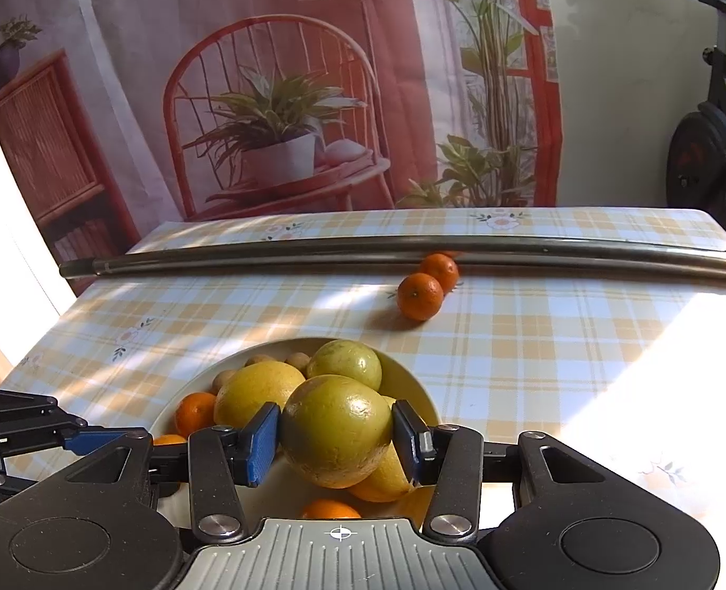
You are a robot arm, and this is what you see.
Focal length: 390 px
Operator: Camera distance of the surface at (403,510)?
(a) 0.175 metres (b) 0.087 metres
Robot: a
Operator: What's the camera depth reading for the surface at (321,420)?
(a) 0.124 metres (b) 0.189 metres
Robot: a
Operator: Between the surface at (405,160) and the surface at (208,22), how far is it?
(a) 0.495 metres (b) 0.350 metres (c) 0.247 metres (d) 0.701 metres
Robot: a
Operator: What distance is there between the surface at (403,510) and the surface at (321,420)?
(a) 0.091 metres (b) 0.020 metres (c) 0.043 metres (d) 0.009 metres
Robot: a
